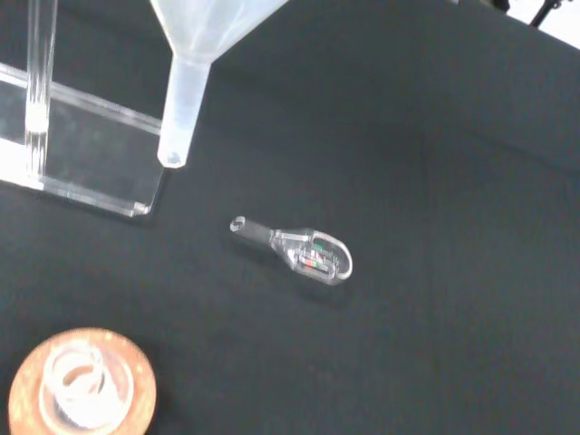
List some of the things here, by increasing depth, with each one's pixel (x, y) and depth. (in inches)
1. round wooden coaster: [24, 415]; 12.1 in
2. clear glass tube: [42, 14]; 13.8 in
3. clear plastic tray: [101, 153]; 17.6 in

